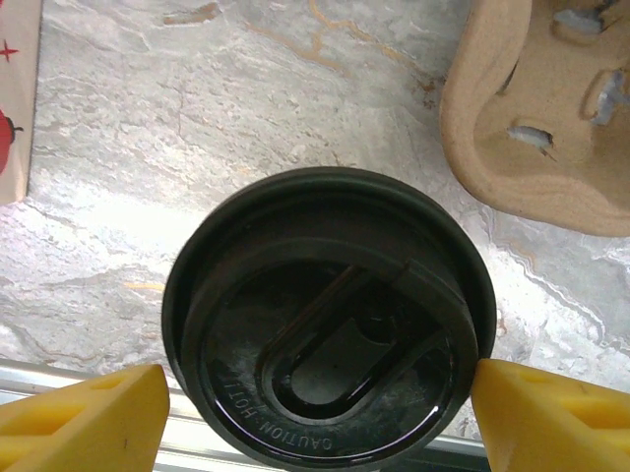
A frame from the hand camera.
1. Would you say the pulp carrier at pixel (551, 108) is to the left of my fingertips? (yes/no)
No.
2. To be placed on the takeout coffee at pixel (324, 315), does the pulp carrier at pixel (551, 108) have to go down or up in the frame?
Down.
3. Which direction, right or left, gets the takeout coffee at pixel (324, 315) over to the pulp carrier at pixel (551, 108)?
Right.
4. When the takeout coffee at pixel (324, 315) is the comparison point, does the pulp carrier at pixel (551, 108) sit farther from the camera or closer to it?
Farther.
